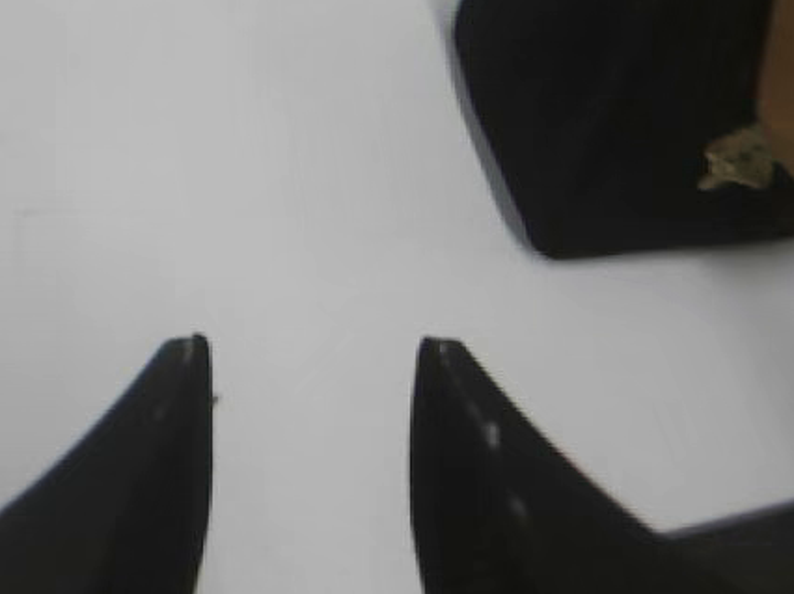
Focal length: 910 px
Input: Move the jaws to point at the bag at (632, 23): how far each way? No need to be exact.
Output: Right 119mm, then up 2mm.
